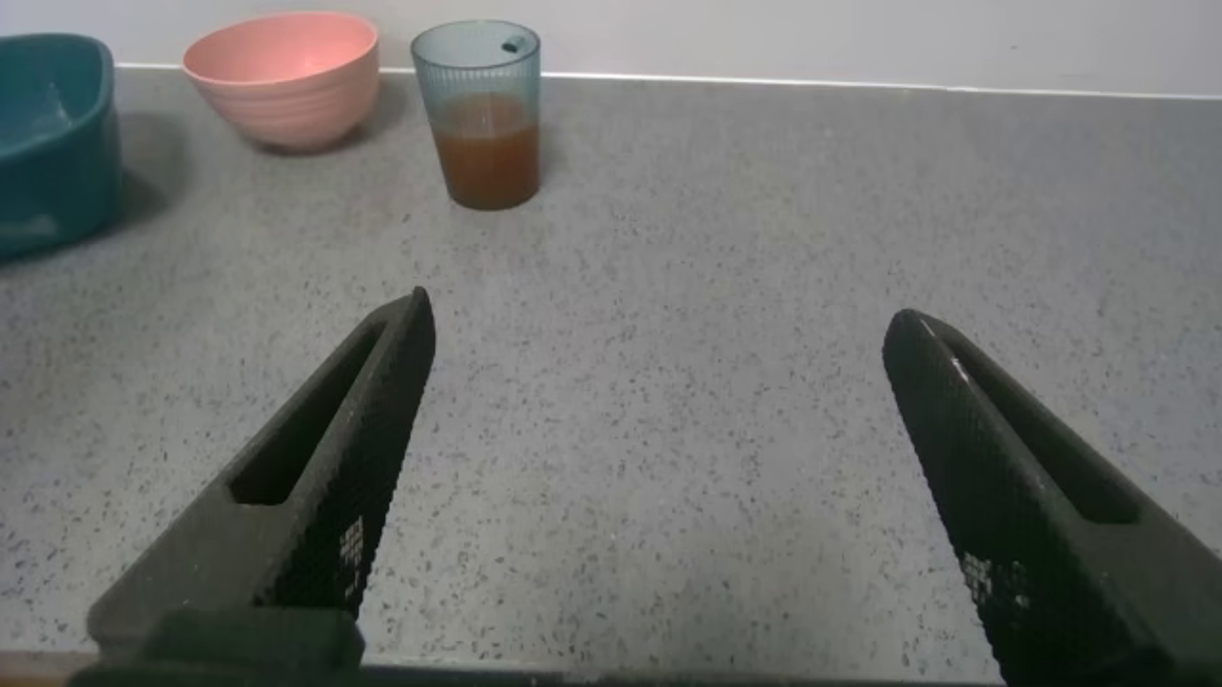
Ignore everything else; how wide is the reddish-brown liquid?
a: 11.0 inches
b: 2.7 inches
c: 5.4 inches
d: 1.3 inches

b

